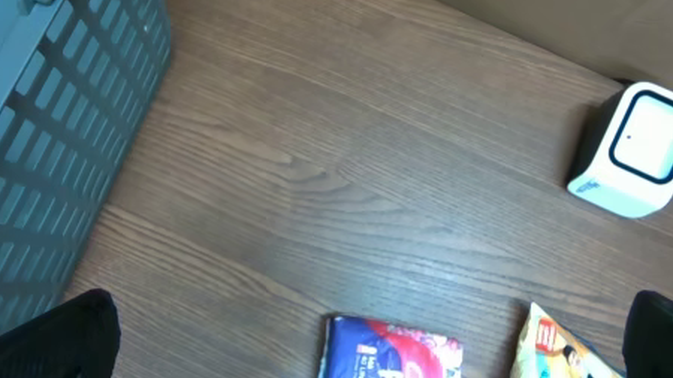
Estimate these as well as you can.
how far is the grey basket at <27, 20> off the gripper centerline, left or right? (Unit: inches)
Left 7.0 in.
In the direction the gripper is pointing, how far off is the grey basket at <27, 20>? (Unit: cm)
18.6 cm.
